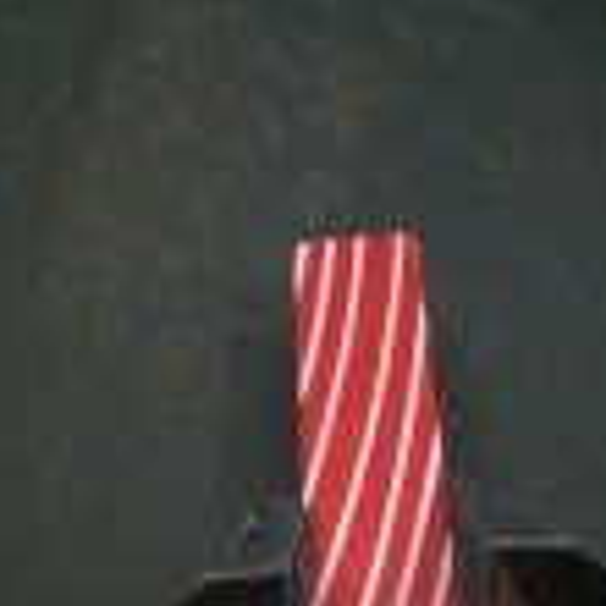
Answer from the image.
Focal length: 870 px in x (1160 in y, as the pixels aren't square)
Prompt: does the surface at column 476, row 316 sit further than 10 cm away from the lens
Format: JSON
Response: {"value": true}

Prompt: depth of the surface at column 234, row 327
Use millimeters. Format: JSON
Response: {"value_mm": 217}

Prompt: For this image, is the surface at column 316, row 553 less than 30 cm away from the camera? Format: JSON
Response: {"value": true}

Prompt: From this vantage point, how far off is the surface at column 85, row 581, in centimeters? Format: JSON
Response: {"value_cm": 20}

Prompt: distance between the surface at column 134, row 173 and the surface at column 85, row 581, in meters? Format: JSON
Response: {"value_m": 0.08}

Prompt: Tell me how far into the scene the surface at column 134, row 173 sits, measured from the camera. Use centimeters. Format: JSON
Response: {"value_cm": 23}

